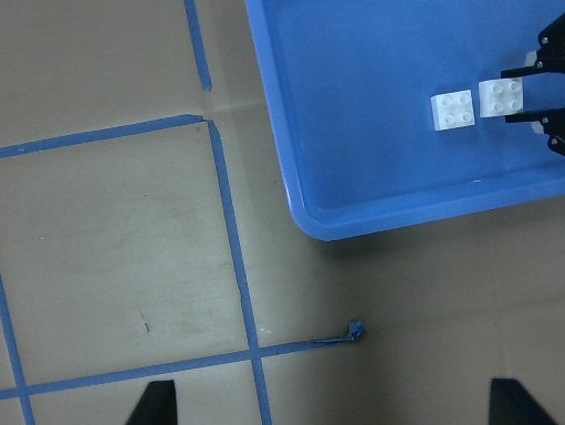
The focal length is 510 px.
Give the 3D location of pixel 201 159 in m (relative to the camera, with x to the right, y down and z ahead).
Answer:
(-0.078, -0.051, 0.499)

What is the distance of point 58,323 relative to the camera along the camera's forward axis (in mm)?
524

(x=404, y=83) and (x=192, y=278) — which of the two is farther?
(x=192, y=278)

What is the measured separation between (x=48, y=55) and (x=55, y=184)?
12.3cm

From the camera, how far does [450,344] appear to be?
1.673ft

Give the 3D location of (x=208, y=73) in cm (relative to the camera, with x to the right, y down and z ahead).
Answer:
(-7.1, -13.3, 48.8)

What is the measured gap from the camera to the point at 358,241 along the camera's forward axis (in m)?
0.50

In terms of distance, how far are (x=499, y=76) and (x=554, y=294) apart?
0.22 metres

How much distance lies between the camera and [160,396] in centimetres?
13.5

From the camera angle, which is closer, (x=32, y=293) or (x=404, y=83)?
(x=404, y=83)

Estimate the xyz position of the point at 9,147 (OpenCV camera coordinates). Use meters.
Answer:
(-0.266, -0.063, 0.505)

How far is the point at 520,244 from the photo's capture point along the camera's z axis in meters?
0.49

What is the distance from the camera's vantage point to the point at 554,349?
0.51 meters

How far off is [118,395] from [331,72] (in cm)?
38.7

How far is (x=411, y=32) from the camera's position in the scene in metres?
0.47

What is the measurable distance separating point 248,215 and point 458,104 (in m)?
0.22

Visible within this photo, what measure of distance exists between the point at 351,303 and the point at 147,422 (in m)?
0.40

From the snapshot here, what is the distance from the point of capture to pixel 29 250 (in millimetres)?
517

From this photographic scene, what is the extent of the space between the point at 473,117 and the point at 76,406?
485 mm

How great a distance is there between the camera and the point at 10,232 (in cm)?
51.5
